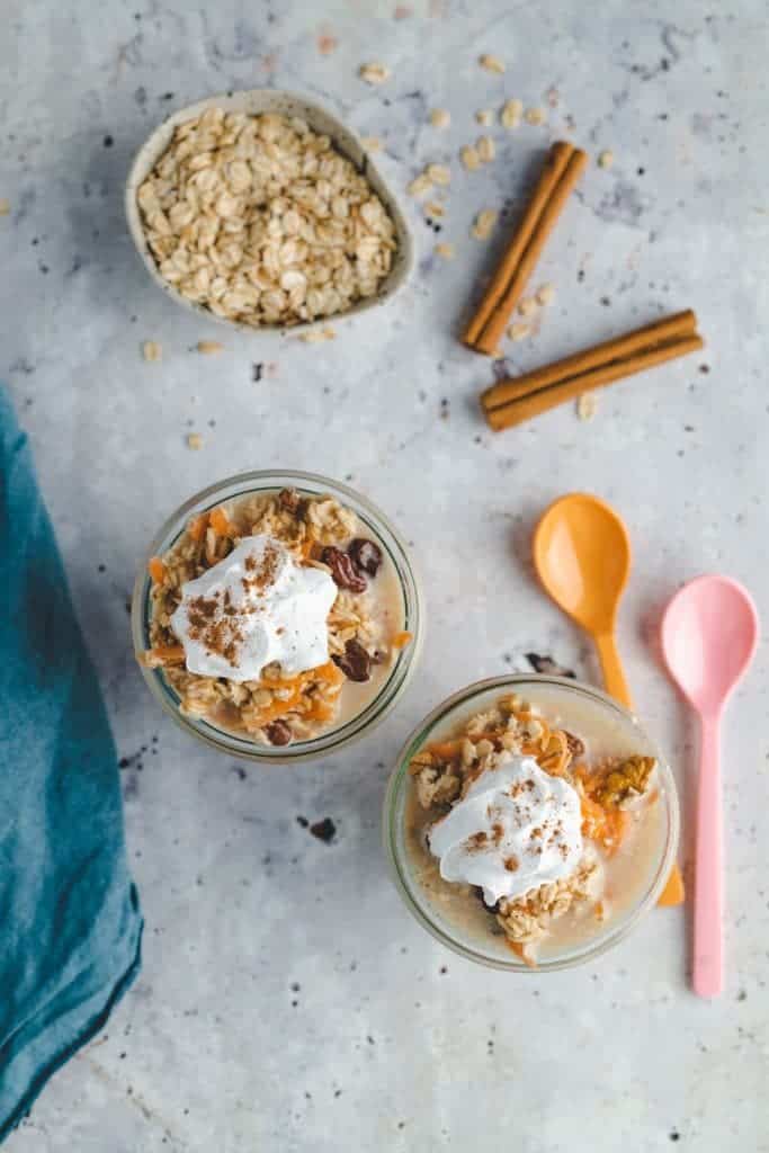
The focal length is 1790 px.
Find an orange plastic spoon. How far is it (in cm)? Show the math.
Position in the image: (592, 589)
Opposite edges: (565, 495), (676, 904)
Size in pixels = √((676 − 565)² + (904 − 495)²) = 424 px
Actual size ≈ 14.1 cm
Distance from the camera = focal length × actual size ÷ size in pixels = 1790 × 14.1 ÷ 424 = 59.5 cm
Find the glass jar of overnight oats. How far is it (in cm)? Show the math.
Position in the image: (529, 822)
Opposite edges: (520, 970), (538, 677)
Size in pixels = √((538 − 520)² + (970 − 677)²) = 294 px
Actual size ≈ 8.8 cm
Distance from the camera = focal length × actual size ÷ size in pixels = 1790 × 8.8 ÷ 294 = 53.6 cm
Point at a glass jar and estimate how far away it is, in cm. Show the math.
Position in the image: (569, 706)
Opposite edges: (481, 964), (578, 682)
Size in pixels = √((578 − 481)² + (964 − 682)²) = 298 px
Actual size ≈ 9.1 cm
Distance from the camera = focal length × actual size ÷ size in pixels = 1790 × 9.1 ÷ 298 = 54.7 cm
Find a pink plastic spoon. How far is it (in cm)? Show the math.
Position in the image: (707, 686)
Opposite edges: (707, 994), (714, 575)
Size in pixels = √((714 − 707)² + (994 − 575)²) = 419 px
Actual size ≈ 13.9 cm
Distance from the camera = focal length × actual size ÷ size in pixels = 1790 × 13.9 ÷ 419 = 59.4 cm
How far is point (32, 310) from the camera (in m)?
0.599
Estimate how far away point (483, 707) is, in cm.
54.6
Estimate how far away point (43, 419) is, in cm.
60.0
